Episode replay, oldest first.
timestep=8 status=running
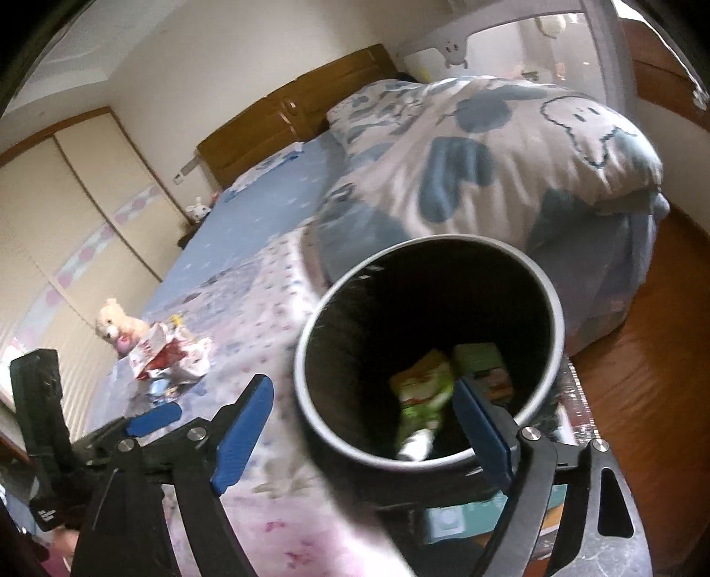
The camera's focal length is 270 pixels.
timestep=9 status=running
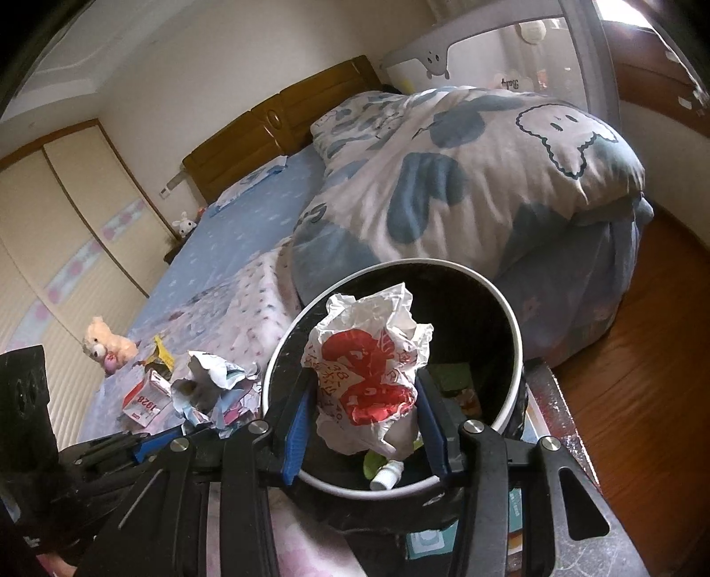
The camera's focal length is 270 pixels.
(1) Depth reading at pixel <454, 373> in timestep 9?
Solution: about 275 millimeters
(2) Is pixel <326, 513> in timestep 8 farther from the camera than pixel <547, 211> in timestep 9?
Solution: no
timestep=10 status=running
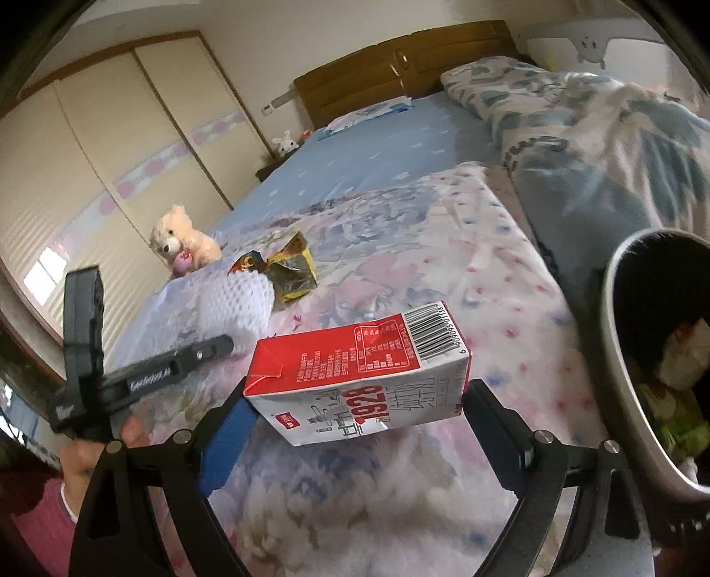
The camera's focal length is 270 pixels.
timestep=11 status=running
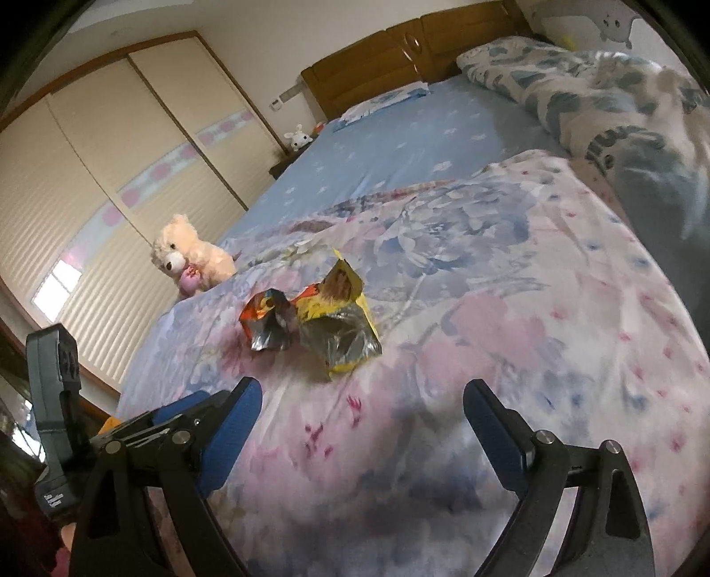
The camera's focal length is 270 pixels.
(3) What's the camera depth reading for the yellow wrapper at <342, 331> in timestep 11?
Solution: about 159 millimeters
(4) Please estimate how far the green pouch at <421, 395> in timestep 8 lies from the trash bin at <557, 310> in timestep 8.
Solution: about 141 millimeters
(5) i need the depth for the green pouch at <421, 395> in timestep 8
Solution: about 236 millimeters
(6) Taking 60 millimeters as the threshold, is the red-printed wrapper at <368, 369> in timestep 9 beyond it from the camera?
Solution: yes
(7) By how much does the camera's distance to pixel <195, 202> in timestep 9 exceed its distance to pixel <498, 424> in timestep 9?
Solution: about 1950 millimeters
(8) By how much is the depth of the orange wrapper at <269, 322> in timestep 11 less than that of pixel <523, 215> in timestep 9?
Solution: 44 millimeters
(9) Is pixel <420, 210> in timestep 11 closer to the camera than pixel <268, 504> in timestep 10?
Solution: no
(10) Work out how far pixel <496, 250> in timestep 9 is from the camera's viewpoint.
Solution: about 276 millimeters
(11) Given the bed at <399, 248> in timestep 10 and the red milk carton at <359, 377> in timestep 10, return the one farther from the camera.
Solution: the bed
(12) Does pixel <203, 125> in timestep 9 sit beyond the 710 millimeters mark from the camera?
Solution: yes
